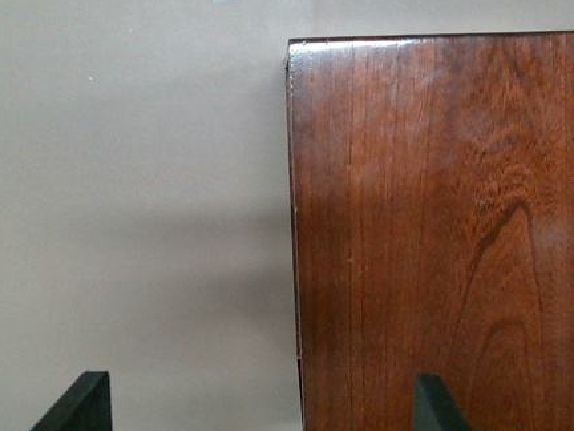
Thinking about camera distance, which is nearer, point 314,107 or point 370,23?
point 314,107

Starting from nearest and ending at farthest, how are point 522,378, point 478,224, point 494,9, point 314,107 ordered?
point 314,107
point 478,224
point 522,378
point 494,9

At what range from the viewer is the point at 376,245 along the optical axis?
1.172 feet

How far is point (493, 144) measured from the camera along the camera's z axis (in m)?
0.34

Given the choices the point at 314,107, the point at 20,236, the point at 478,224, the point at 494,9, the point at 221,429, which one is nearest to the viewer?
the point at 314,107

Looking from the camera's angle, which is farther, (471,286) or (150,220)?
(150,220)

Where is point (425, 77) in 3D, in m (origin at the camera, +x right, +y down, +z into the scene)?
(0.091, -0.090, 0.332)

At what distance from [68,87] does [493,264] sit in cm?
43.7

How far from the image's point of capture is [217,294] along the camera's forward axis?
581 millimetres

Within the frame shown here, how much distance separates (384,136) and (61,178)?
36.8 centimetres

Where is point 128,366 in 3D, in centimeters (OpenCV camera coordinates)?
(-18.1, 17.2, 59.9)

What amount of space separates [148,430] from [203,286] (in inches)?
7.55

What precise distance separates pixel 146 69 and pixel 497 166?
35.6 centimetres

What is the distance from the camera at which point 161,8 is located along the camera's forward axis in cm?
50.8

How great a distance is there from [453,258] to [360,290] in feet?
0.23

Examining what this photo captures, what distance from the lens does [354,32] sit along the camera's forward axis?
0.52 meters

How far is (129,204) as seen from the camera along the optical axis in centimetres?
55.5

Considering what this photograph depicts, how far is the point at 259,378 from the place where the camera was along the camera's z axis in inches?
23.83

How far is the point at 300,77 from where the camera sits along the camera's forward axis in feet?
1.08

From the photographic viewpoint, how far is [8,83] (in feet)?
1.71

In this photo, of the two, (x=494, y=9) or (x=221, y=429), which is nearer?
(x=494, y=9)

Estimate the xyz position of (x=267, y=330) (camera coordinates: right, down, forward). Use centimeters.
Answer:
(-2.2, 13.0, 59.2)

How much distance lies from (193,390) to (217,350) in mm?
58
